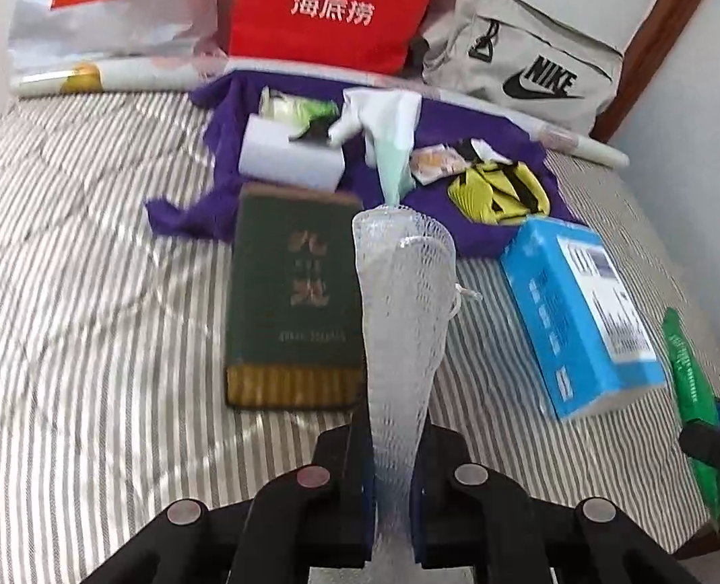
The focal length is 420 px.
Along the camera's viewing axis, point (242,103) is 344 millimetres out.
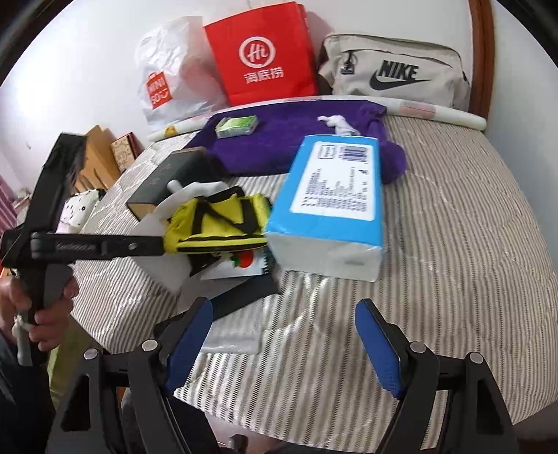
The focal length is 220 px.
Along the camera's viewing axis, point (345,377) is 134 millimetres out.
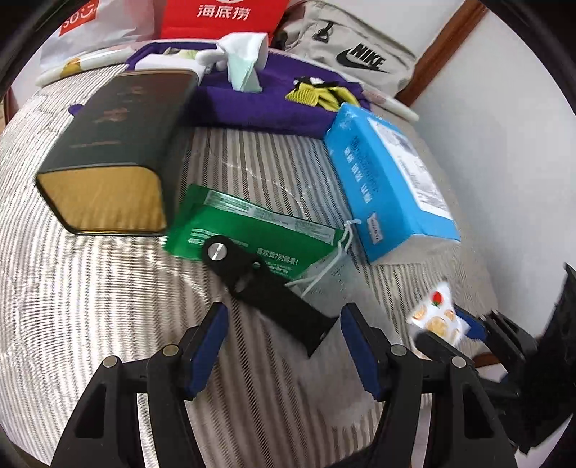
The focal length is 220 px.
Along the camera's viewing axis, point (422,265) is 210 millimetres out.
